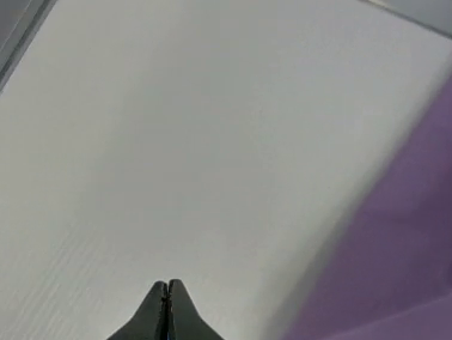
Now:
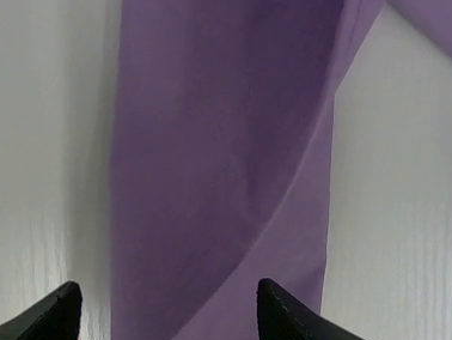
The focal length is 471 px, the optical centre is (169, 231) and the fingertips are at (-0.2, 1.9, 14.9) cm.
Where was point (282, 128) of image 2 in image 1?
out of view
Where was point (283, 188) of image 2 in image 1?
out of view
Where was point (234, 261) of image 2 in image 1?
[416, 304]
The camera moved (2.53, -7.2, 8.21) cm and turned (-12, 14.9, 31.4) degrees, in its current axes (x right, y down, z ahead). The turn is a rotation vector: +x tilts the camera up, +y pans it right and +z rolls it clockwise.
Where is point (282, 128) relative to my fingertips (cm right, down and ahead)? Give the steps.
Match in image 1: out of view, so can't triangulate
Depth by eye ≈ 20.2 cm
Right of the camera = (x - centre x) * depth / focal length = (282 - 169) * 20.2 / 471 = 4.8 cm
Down from the camera = (y - centre y) * depth / focal length = (128 - 231) * 20.2 / 471 = -4.4 cm
From the fingertips = (right, down, depth) - fingertips = (4.8, -4.4, 20.2) - (-0.2, 1.9, 14.9) = (5.0, -6.3, 5.3) cm
Is that point where the fingertips would close? no
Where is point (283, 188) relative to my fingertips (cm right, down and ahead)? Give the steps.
Match in image 1: out of view, so can't triangulate
Depth by eye ≈ 20.5 cm
Right of the camera = (x - centre x) * depth / focal length = (283 - 169) * 20.5 / 471 = 5.0 cm
Down from the camera = (y - centre y) * depth / focal length = (188 - 231) * 20.5 / 471 = -1.9 cm
From the fingertips = (right, down, depth) - fingertips = (5.0, -1.9, 20.5) - (-0.2, 1.9, 14.9) = (5.2, -3.8, 5.6) cm
Is that point where the fingertips would close? no
